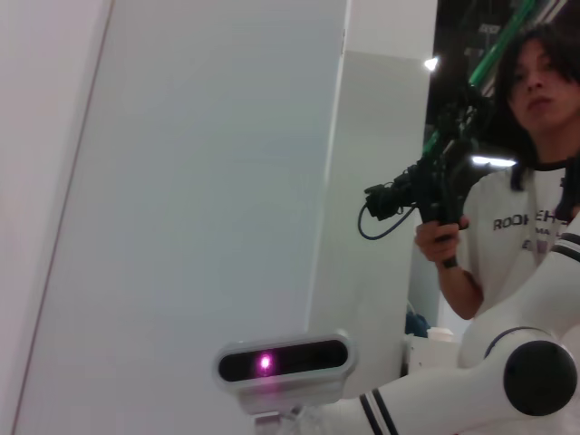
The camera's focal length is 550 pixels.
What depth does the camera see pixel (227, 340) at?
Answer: 83.0cm
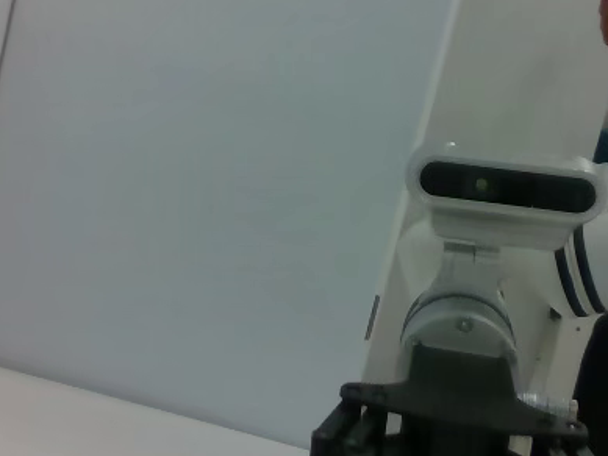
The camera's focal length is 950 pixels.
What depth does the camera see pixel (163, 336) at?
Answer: 91.7cm
